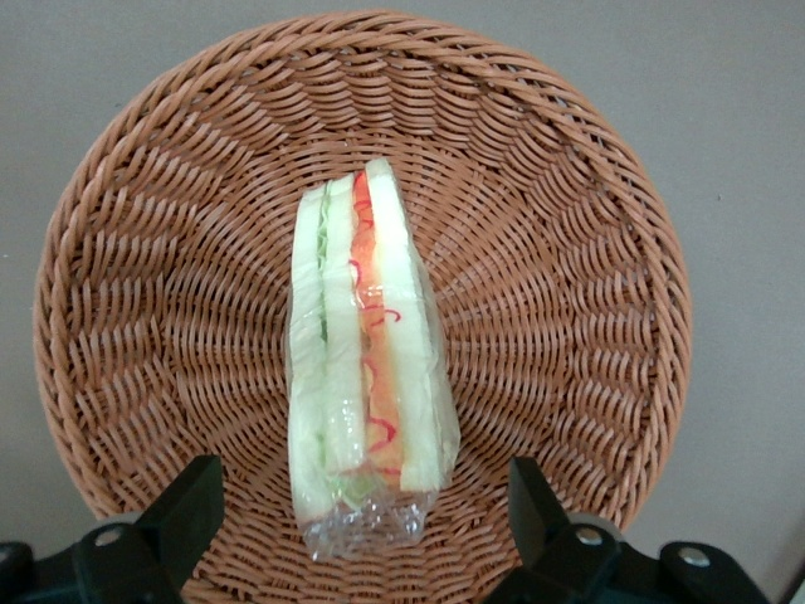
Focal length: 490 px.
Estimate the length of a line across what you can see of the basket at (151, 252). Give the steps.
Physical span: about 28.7 cm
Edges: (34, 307), (691, 307)
Span in pixels = 691 - 34 = 657 px
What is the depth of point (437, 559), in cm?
25.9
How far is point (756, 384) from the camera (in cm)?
27.7
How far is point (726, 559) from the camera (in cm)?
9.5
